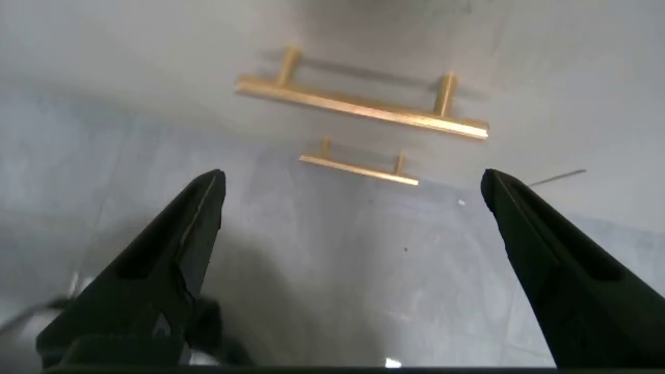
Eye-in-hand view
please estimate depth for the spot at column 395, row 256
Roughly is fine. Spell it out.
Five hundred eighty millimetres
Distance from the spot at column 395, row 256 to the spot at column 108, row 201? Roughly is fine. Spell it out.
Five hundred fifty-six millimetres
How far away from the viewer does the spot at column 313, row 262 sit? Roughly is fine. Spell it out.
Six hundred millimetres
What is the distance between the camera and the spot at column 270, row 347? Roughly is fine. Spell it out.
Six hundred ten millimetres
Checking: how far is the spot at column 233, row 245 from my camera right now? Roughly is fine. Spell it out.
Six hundred twenty-three millimetres
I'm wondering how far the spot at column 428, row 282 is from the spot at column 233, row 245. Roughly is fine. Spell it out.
Three hundred fifty millimetres
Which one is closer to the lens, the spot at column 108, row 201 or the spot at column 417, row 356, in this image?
The spot at column 417, row 356
